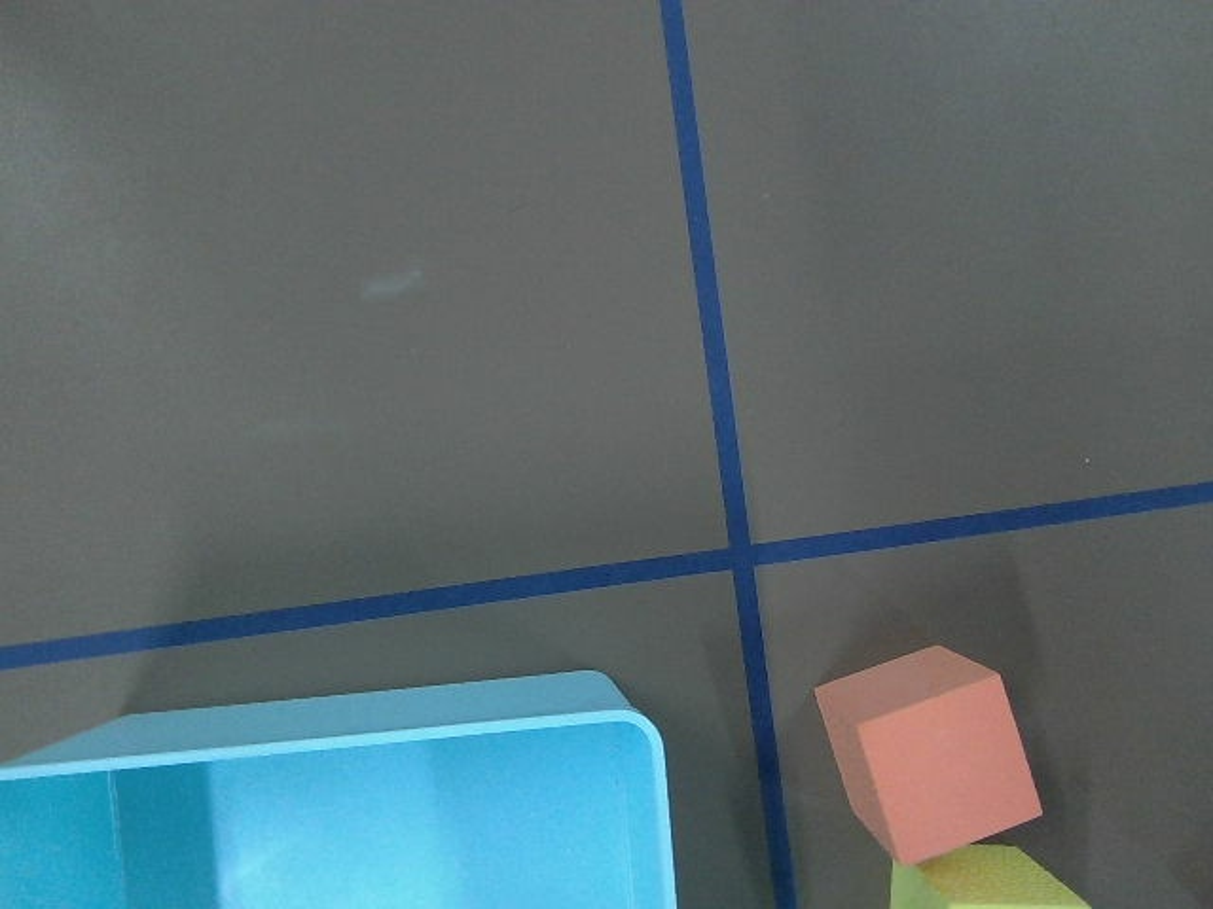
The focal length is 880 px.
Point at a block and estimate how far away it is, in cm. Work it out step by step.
Position in the image: (923, 737)
Opposite edges: (898, 660), (960, 845)
Apparent span = sqrt((960 - 898)^2 + (845 - 660)^2) = 195 px
Physical span ≈ 8.0 cm
Distance from the camera = focal length * physical span / apparent span = 880 * 8.0 / 195 = 36.1 cm
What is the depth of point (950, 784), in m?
0.355
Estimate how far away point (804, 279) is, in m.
0.412
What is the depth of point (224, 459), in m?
0.395
